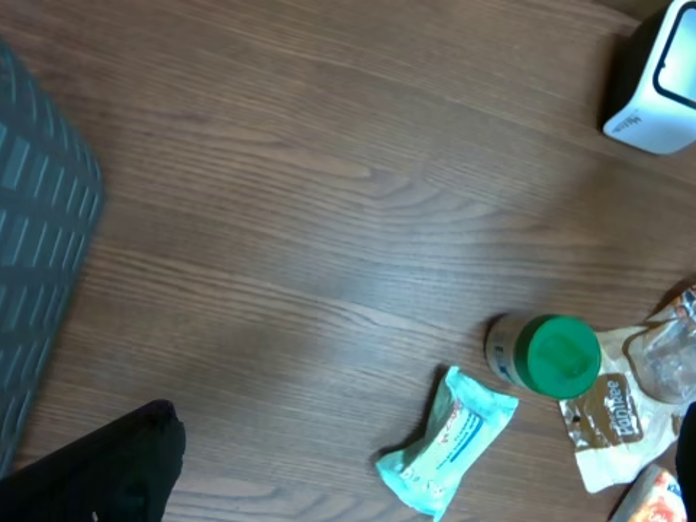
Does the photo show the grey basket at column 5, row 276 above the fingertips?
Yes.
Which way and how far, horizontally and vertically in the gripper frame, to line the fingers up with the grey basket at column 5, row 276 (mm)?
The in-plane displacement from the gripper axis to the grey basket at column 5, row 276 amounts to 221 mm to the left and 46 mm down.
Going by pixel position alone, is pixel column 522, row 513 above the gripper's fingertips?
No.
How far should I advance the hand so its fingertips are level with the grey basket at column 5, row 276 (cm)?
About 15.3 cm along the axis.
